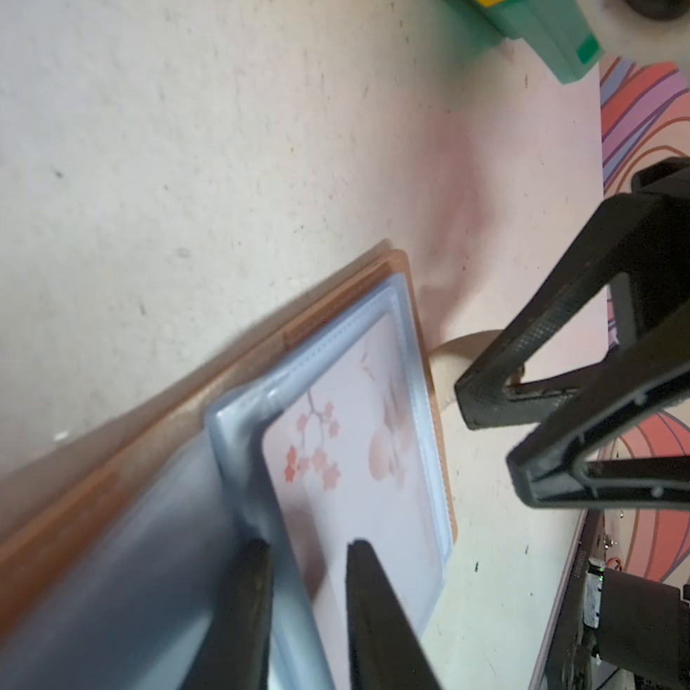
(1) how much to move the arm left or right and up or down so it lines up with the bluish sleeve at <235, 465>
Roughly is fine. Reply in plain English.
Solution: Go 14mm to the left and 20mm up.
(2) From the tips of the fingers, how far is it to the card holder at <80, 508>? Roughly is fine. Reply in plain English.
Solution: 47mm.
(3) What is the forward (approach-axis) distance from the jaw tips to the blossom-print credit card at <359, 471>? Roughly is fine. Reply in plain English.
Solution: 30mm in the pointing direction.
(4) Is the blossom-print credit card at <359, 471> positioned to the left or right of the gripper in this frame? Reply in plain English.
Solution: My answer: right.
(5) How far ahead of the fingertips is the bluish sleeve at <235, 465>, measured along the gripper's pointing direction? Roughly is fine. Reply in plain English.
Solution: 7mm forward.
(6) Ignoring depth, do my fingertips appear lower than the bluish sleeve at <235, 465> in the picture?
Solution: Yes.
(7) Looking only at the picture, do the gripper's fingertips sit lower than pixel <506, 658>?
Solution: No.
